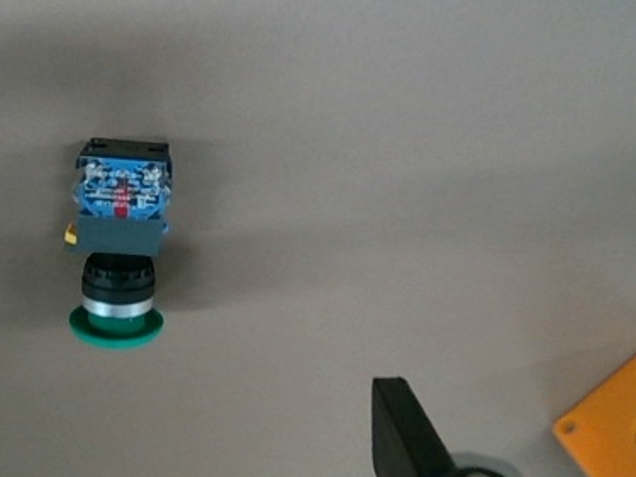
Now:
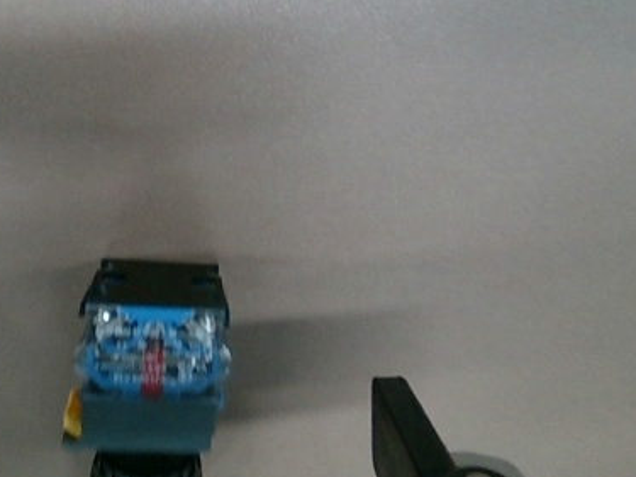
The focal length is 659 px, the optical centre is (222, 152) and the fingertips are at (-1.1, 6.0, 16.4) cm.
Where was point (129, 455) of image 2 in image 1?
[107, 255]
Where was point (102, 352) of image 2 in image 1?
[89, 187]
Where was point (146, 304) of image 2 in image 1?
[117, 158]
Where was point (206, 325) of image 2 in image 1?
[155, 171]
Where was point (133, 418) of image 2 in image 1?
[109, 230]
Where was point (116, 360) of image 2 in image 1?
[98, 192]
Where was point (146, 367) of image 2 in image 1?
[117, 197]
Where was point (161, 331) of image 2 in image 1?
[127, 174]
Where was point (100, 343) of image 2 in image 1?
[88, 181]
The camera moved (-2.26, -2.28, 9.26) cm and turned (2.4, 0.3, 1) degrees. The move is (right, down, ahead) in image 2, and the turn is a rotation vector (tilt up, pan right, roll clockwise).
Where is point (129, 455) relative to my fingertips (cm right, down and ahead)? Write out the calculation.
Same point in image 1: (107, 255)
Lens distortion: small
Without the rotation = (107, 255) rotated by (-2.4, -0.3, -1) degrees = (105, 286)
Disparity in y = 286 − 455 = -169 px
Pixels from centre = 286 − 152 = 134 px
Depth = (focal length × move down − pixels from centre × move ahead) / disparity = (659 × (-2.28) − 134 × 9.26) / (-169) = (-1502.52 − 1240.84) / (-169) = -2743.36 / (-169) = 16.2 cm
Right of the camera = (x − centre x) × depth / focal length = (129 − 222) × 16.2 / 659 = -2.3 cm
Down from the camera = (y − centre y) × depth / focal length = (455 − 152) × 16.2 / 659 = 7.4 cm
From the fingertips = (right, down, depth) − fingertips = (-2.3, 7.4, 16.2) − (-1.1, 6.0, 16.4) = (-1.2, 1.4, -0.2) cm
Between the fingers? maybe
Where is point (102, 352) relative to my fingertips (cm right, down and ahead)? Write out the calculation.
Same point in image 1: (89, 187)
Lens distortion: small
Without the rotation = (89, 187) rotated by (-2.4, -0.3, -1) degrees = (86, 217)
Disparity in y = 217 − 352 = -135 px
Pixels from centre = 217 − 152 = 65 px
Depth = (focal length × move down − pixels from centre × move ahead) / disparity = (659 × (-2.28) − 65 × 9.26) / (-135) = (-1502.52 − 601.9) / (-135) = -2104.42 / (-135) = 15.6 cm
Right of the camera = (x − centre x) × depth / focal length = (102 − 222) × 15.6 / 659 = -2.8 cm
Down from the camera = (y − centre y) × depth / focal length = (352 − 152) × 15.6 / 659 = 4.7 cm
From the fingertips = (right, down, depth) − fingertips = (-2.8, 4.7, 15.6) − (-1.1, 6.0, 16.4) = (-1.7, -1.3, -0.8) cm
Between the fingers? maybe
